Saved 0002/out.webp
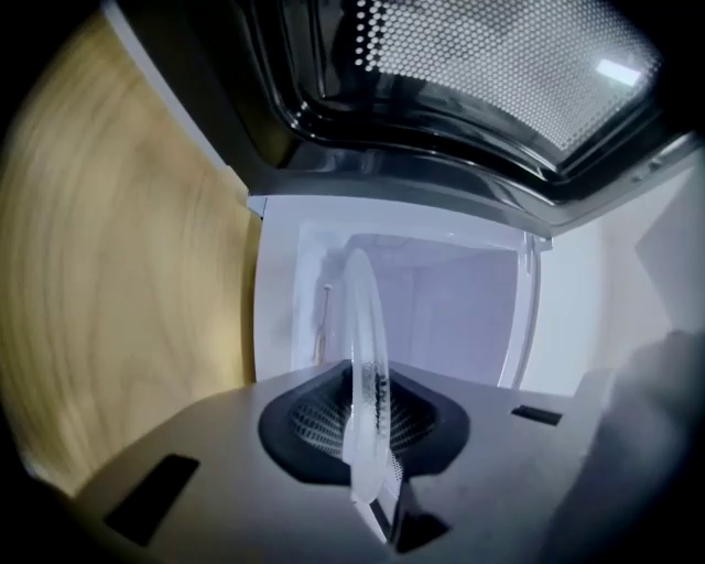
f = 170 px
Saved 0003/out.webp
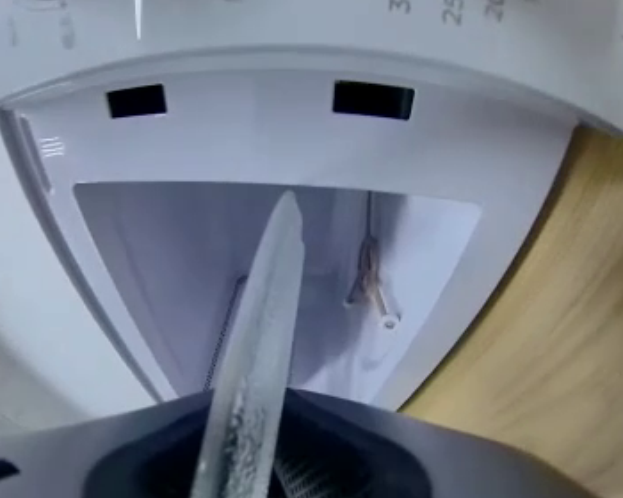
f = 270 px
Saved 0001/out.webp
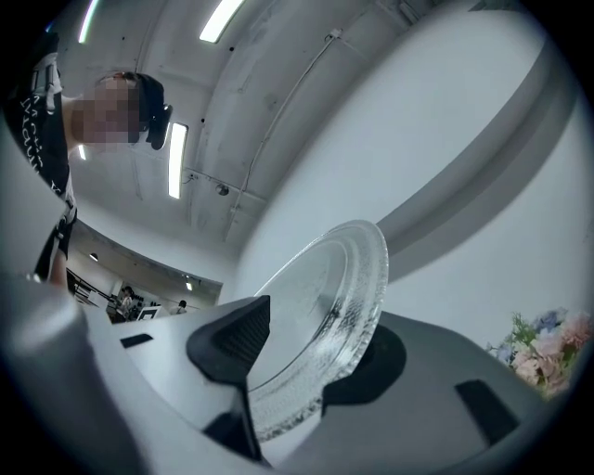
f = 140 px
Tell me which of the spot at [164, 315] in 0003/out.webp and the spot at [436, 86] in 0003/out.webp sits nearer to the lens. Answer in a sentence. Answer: That's the spot at [436, 86] in 0003/out.webp.
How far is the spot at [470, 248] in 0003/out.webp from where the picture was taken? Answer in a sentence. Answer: That's 11.5 cm.
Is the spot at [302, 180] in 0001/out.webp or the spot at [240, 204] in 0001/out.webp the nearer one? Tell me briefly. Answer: Closer: the spot at [302, 180] in 0001/out.webp
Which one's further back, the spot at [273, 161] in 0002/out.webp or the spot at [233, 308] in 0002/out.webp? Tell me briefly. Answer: The spot at [233, 308] in 0002/out.webp, by depth.
